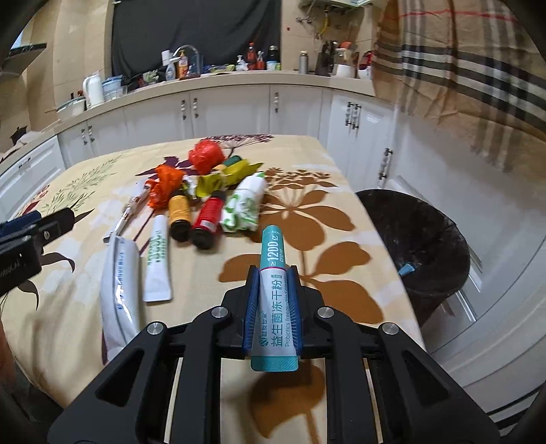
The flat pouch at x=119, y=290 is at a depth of 0.11 m.
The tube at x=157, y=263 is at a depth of 0.16 m.
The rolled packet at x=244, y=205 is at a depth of 0.20 m.
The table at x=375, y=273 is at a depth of 0.16 m.
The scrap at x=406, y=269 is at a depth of 0.38 m.
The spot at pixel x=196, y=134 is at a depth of 1.10 m.
